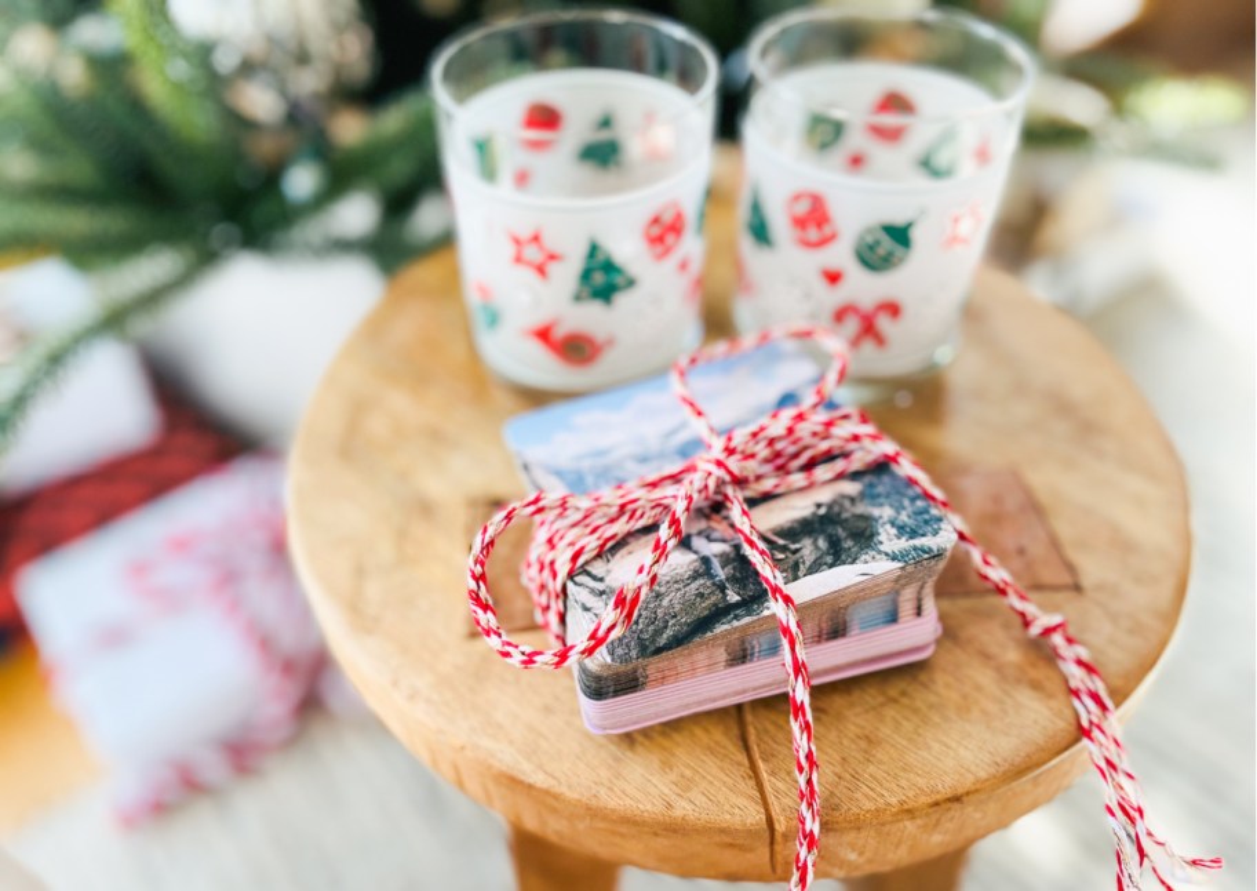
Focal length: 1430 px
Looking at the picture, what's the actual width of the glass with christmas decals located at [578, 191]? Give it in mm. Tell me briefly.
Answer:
Looks like 73 mm.
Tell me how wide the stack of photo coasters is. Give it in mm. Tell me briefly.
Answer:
Around 94 mm across.
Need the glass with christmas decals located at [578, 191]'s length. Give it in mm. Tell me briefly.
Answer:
Roughly 108 mm.
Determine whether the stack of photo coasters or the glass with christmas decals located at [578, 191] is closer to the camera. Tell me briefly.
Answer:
The stack of photo coasters is closest.
